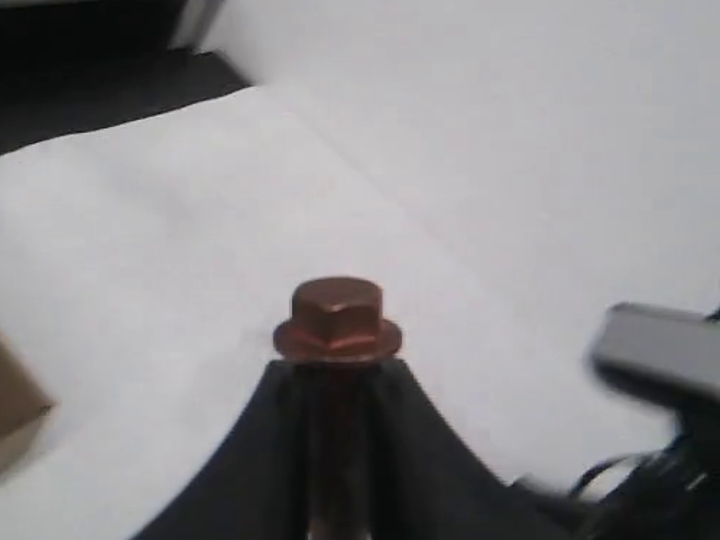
Which is closest to the camera between the point at (652,468) and the copper bolt at pixel (336,319)? Use a full sentence.
Depth-wise, of the point at (652,468) and the copper bolt at pixel (336,319), the nearer is the copper bolt at pixel (336,319).

I want to know how far the point at (500,353) is from the camera. Use a full sentence.
The range from the camera to the point at (500,353) is 25.1 in.

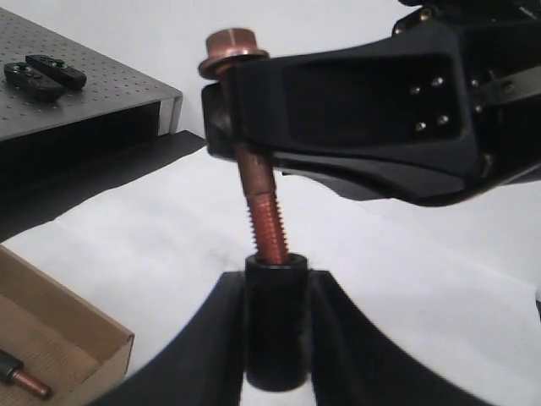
Which is closest to the camera between the point at (392,326) and the black sleeve at pixel (275,337)? Use a full sentence.
Depth-wise, of the point at (392,326) and the black sleeve at pixel (275,337), the nearer is the black sleeve at pixel (275,337).

I want to know how far the copper bolt at pixel (259,211) is from the camera. Use a full sentence.
The range from the camera to the copper bolt at pixel (259,211) is 4.4 in.

